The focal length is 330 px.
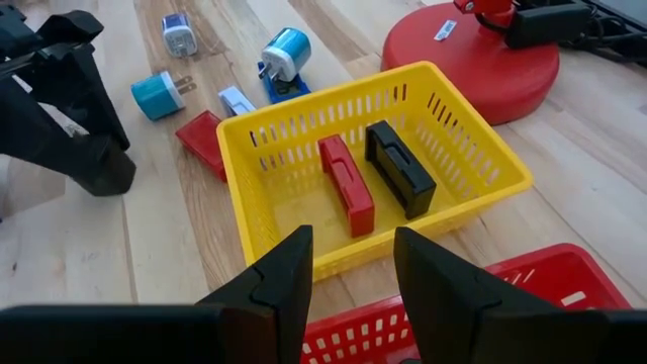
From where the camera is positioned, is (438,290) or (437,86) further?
(437,86)

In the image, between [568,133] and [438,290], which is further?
[568,133]

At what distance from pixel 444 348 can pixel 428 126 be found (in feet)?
0.63

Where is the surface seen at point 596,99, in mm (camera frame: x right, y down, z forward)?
(230, -71, 274)

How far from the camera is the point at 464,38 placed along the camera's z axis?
289 mm

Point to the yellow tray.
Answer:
[485,192]

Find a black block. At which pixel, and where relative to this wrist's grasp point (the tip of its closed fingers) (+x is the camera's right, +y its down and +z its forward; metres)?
(399, 168), offset (0.037, -0.028, 0.099)

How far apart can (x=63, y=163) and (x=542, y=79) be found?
0.35 meters

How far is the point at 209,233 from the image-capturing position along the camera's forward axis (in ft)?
0.76

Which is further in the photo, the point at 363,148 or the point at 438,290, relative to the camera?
the point at 363,148

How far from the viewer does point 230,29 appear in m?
0.37

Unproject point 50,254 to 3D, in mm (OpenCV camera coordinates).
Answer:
(-195, 50, 231)

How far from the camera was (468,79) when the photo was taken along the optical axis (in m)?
0.26

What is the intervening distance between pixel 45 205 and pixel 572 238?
38.2 cm

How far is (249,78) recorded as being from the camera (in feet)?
1.06

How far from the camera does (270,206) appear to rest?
0.771 feet

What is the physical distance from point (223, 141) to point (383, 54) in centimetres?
18.3

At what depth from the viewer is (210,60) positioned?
1.132 ft

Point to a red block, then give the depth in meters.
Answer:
(346,184), 0.203 meters

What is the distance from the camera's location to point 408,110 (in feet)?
0.81
